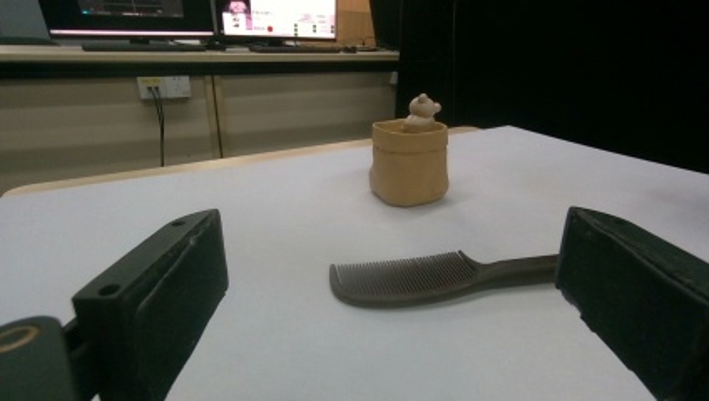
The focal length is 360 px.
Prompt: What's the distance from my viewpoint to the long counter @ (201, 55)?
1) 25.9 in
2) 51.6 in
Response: 2

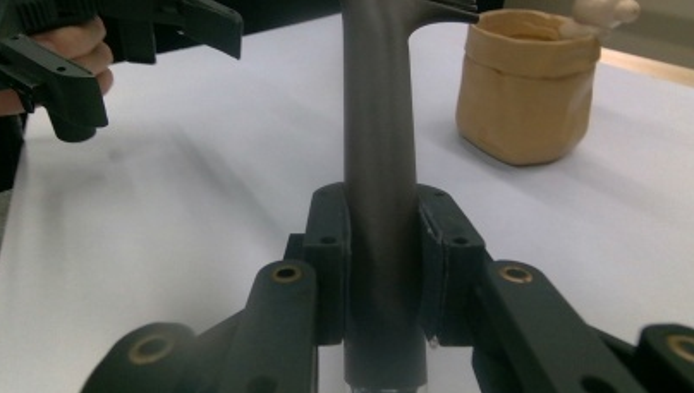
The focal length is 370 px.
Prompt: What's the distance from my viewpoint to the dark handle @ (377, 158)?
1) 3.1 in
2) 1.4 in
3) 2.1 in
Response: 1

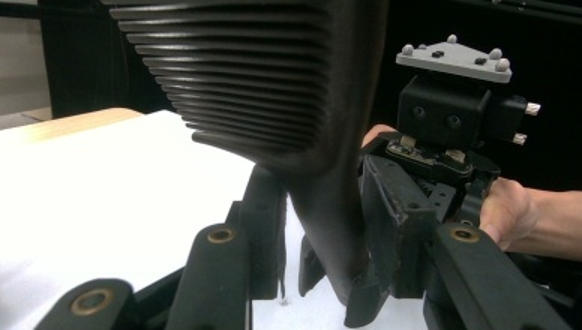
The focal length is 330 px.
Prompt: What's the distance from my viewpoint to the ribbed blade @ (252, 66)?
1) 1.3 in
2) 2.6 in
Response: 2

